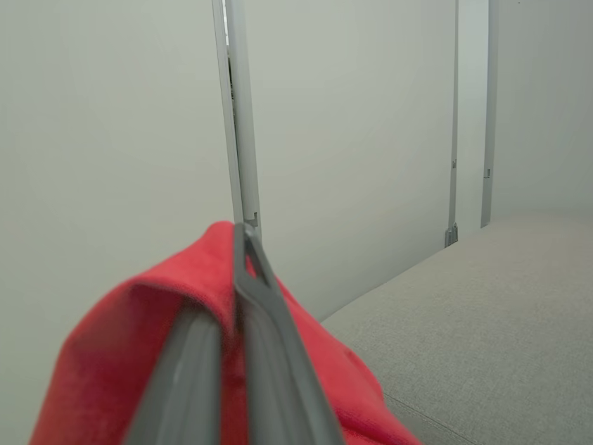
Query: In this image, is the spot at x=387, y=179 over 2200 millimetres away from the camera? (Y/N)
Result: N
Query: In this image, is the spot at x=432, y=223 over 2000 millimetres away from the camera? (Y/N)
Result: N
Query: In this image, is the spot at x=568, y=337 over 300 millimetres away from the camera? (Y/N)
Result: Y
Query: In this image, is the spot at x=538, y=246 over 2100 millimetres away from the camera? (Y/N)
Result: N
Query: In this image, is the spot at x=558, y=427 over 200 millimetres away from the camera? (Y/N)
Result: Y
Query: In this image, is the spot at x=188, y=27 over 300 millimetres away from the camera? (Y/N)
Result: Y
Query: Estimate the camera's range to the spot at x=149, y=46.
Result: Approx. 548 millimetres
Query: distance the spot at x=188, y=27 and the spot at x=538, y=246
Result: Approx. 892 millimetres
